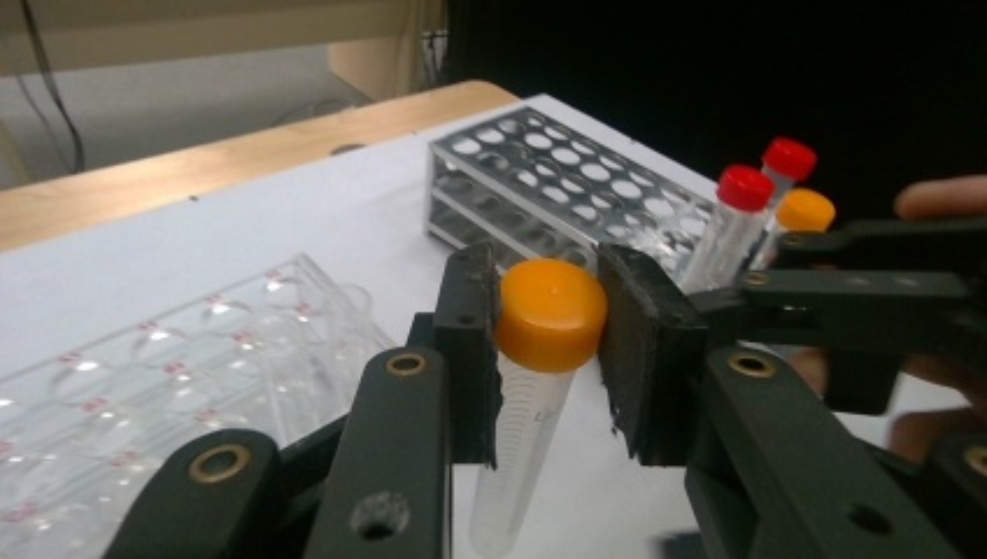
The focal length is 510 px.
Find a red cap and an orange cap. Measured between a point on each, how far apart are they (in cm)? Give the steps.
Red cap: at (790, 157), depth ≈ 23.8 cm
Orange cap: at (806, 213), depth ≈ 21.5 cm
Gap across the image ≈ 3.0 cm
Depth gap = 23.8 - 21.5 = 2.3 cm
Straight-line distance = √(gap across the image² + depth gap²) = √(3.0² + 2.3²) = 3.8 cm
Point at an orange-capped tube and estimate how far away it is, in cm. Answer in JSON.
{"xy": [552, 299], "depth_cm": 9.0}
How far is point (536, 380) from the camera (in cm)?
9.5
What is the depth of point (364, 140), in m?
0.49
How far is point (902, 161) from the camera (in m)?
0.81
